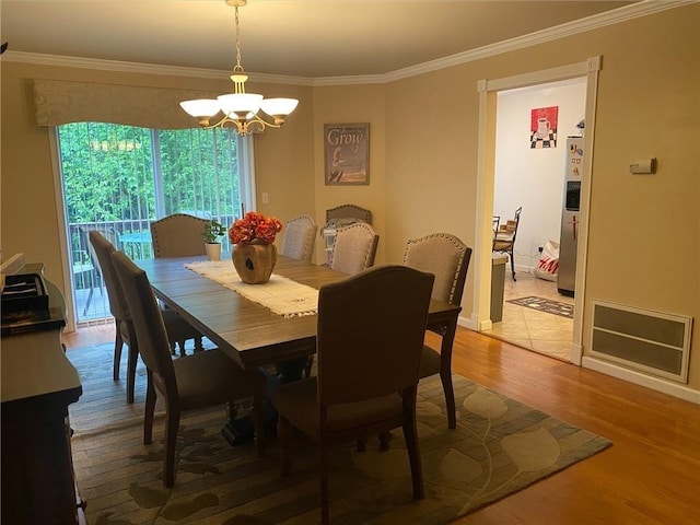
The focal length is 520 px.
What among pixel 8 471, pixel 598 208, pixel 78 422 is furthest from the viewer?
pixel 598 208

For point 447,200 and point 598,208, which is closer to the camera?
point 598,208

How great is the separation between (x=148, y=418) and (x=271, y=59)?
3131mm

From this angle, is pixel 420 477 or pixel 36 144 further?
pixel 36 144

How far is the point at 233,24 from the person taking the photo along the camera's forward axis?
3.40 meters

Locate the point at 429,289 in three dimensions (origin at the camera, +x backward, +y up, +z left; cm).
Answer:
(-204, -10, -31)

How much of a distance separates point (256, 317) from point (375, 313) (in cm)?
66

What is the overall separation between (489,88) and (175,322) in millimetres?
2987

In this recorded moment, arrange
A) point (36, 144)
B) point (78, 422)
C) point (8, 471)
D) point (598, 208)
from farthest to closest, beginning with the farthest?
point (36, 144), point (598, 208), point (78, 422), point (8, 471)

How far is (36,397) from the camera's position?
1076 millimetres

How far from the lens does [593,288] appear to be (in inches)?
143

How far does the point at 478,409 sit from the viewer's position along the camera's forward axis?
10.0 feet

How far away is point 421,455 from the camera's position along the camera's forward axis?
2.58 meters

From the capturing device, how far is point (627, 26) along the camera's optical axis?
3242 millimetres

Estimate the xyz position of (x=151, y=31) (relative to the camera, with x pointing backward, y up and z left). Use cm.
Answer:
(-353, 156, 134)

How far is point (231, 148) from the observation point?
5.19m

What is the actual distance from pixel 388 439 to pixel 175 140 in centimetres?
356

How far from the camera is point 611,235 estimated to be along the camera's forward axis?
347 cm

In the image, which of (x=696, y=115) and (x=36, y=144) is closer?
(x=696, y=115)

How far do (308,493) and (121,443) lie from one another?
1.09 m

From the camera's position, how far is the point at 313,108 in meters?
5.43

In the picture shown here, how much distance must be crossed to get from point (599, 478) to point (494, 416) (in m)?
0.68

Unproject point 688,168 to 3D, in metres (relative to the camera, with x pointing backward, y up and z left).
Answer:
(-3.02, 0.54, -1.95)
